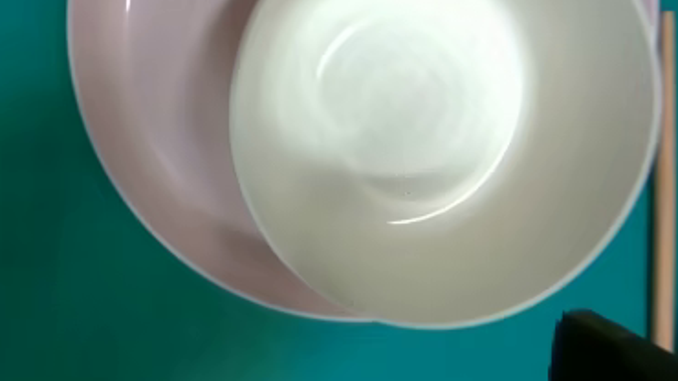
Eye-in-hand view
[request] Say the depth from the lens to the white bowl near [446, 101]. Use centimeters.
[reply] 20.3
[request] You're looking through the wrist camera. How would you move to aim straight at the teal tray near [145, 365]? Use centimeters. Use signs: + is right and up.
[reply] [-4.3, -9.6]
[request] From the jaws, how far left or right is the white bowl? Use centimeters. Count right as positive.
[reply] 6.0
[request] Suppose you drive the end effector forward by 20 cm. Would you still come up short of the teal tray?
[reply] No.
